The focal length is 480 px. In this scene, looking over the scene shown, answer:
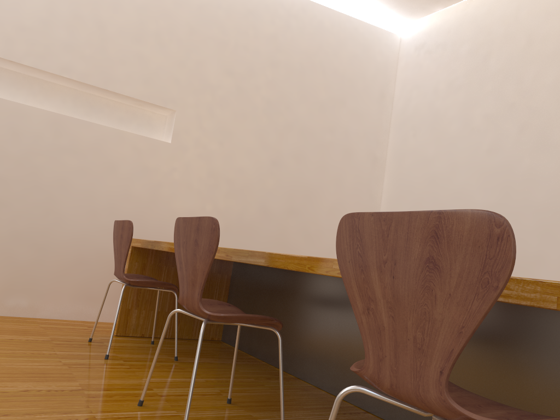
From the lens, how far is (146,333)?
10.1 ft

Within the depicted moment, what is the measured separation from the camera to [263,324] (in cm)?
176

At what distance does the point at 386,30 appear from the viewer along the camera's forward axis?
4978mm

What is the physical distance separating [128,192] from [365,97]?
252 cm

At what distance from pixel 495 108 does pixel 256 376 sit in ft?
9.61

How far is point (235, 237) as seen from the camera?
4.02 m

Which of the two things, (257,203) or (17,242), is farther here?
(257,203)

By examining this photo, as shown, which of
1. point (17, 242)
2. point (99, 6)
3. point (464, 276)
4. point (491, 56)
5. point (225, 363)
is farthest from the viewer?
point (491, 56)

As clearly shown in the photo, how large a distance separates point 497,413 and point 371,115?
13.9 ft

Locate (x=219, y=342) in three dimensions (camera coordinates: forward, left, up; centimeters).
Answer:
(329, 41, -90)

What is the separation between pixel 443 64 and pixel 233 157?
2180 millimetres

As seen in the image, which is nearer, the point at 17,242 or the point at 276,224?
the point at 17,242

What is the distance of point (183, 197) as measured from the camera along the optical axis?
378cm

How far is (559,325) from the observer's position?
4.92ft

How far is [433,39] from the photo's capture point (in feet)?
15.4

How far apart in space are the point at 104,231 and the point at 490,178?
2.99 metres

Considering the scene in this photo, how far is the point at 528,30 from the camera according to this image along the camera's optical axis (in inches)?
151

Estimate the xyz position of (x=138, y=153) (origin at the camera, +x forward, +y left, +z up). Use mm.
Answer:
(3602, 1050, 416)

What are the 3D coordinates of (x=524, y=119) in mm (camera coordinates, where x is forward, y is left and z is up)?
(3724, -1875, 695)

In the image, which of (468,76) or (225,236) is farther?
(468,76)

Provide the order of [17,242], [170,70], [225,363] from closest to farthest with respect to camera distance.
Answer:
[225,363], [17,242], [170,70]

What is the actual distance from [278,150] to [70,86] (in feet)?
5.63

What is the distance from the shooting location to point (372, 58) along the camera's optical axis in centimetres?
487
